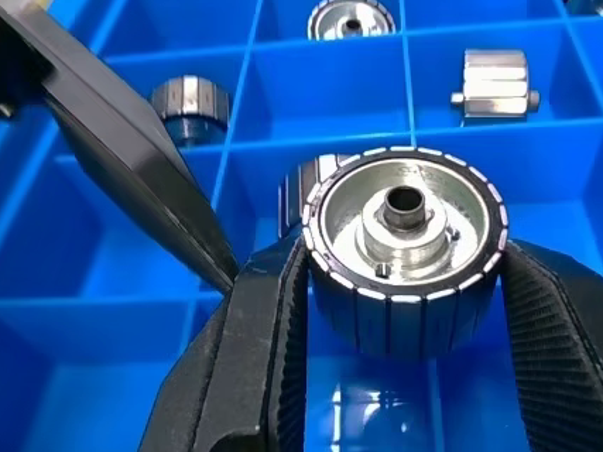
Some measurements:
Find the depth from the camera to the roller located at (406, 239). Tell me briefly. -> Close to 88 mm.
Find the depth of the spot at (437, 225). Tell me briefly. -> Close to 89 mm.
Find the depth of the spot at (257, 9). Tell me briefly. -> Close to 200 mm.
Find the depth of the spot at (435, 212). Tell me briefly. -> Close to 91 mm.
